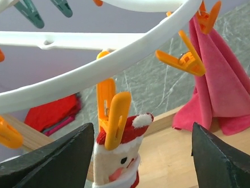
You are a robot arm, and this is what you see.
Compared with the jaws, the orange peg @ <111, 115> is off to the left.
